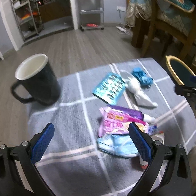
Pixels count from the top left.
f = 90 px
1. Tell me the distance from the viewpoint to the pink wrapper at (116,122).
18.0 cm
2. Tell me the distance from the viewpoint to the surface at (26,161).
3.8 cm
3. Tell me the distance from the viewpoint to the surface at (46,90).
18.5 cm
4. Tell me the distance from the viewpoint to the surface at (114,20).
118.1 cm
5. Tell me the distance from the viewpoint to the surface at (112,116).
18.1 cm
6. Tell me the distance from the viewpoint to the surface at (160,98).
24.4 cm
